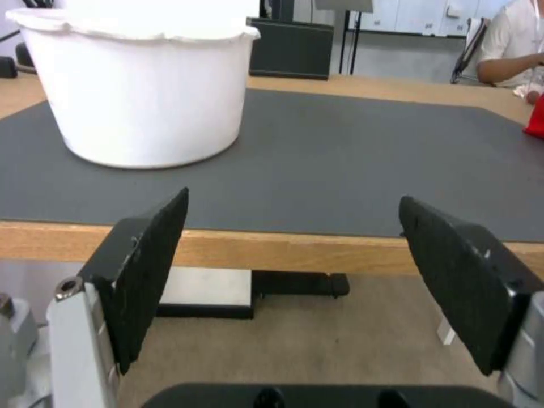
The surface at x=97, y=177 appears at a camera distance of 266 mm.
In the depth comparison of the bowl @ x=141, y=85 and the surface at x=433, y=159, the closer one is the bowl @ x=141, y=85.
Seen from the camera, the surface at x=55, y=90 lies at a depth of 248 mm.
The depth at the surface at x=85, y=168 is 276 mm.
A string stretched from the bowl @ x=141, y=85 to the surface at x=433, y=159 would measure 346 mm.
The Euclidean distance from the surface at x=43, y=287 to the surface at x=55, y=90 measures 1000 mm.
The picture puts the surface at x=428, y=17 at a depth of 2563 mm.
In this image, the depth of the surface at x=43, y=287 is roughly 978 mm.
